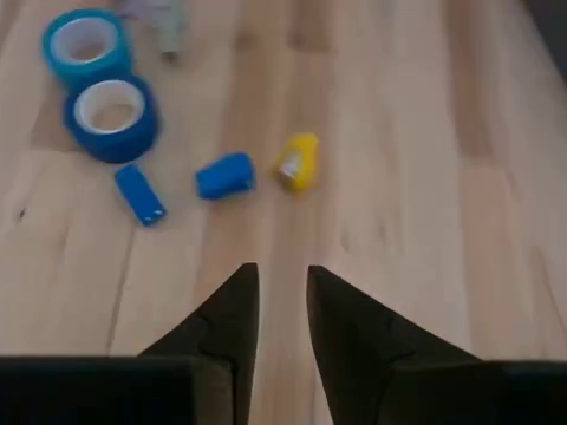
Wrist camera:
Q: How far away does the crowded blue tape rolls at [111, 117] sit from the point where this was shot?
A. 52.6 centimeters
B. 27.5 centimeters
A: B.
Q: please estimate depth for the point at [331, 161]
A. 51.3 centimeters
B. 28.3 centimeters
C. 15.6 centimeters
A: B.
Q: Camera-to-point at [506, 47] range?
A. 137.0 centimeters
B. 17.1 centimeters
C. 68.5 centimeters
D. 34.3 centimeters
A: D.
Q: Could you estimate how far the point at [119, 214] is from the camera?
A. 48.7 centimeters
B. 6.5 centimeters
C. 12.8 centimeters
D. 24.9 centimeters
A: D.
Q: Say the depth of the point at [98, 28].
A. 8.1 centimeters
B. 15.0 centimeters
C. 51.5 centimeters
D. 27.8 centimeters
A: D.
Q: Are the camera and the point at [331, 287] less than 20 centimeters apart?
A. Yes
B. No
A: A.
